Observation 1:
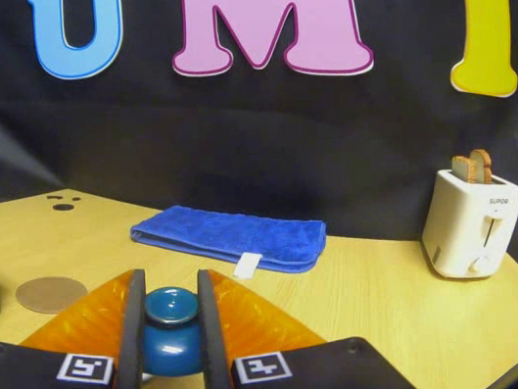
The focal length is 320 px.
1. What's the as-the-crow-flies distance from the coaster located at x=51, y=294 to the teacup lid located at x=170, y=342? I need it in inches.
14.3
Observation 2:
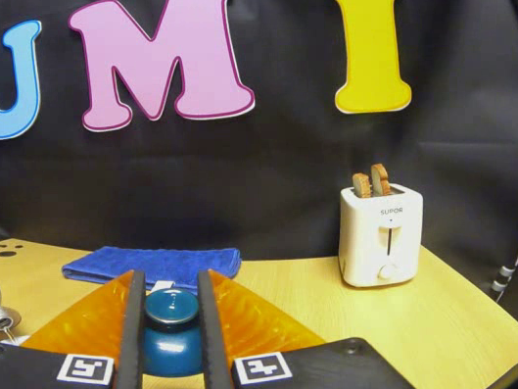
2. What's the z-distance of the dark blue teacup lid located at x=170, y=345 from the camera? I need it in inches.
4.1
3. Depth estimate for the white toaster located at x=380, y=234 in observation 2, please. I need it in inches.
17.7
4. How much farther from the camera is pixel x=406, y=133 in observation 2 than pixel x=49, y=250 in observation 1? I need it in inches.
3.4
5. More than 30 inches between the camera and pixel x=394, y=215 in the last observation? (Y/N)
N.
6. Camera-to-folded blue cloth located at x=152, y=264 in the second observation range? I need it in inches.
25.5
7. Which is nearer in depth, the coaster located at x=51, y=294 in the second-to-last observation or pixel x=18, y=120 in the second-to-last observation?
coaster located at x=51, y=294 in the second-to-last observation
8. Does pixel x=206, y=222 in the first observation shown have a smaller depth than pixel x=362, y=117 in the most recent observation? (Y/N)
N.
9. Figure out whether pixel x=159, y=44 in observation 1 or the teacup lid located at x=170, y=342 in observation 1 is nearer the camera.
teacup lid located at x=170, y=342 in observation 1
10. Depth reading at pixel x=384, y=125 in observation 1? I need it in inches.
21.1
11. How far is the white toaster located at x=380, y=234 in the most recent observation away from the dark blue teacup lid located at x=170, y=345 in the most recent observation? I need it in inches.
15.9
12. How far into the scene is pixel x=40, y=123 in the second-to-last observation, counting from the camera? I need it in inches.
29.0
